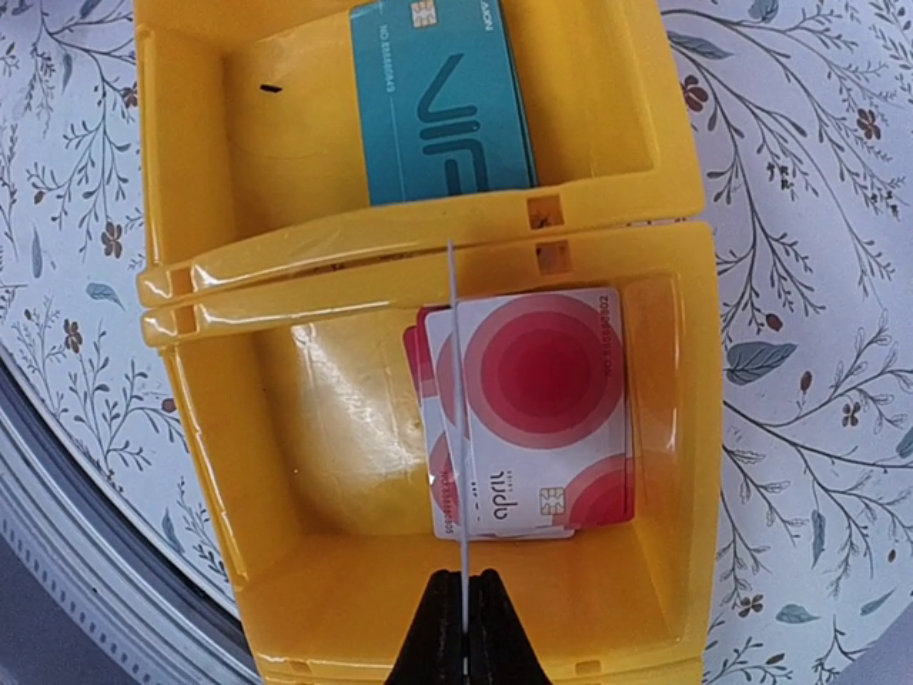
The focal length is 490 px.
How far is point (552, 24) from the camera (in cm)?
15.3
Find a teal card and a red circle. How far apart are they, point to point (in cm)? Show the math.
Teal card: at (445, 134), depth ≈ 15.3 cm
Red circle: at (544, 371), depth ≈ 15.7 cm
Difference in the image plane ≈ 8.5 cm
Depth difference = 15.7 - 15.3 = 0.4 cm
Total distance = sqrt(difference in the image plane^2 + depth difference^2) = sqrt(8.5^2 + 0.4^2) = 8.5 cm
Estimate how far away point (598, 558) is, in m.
0.155
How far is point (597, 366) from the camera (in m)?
0.155
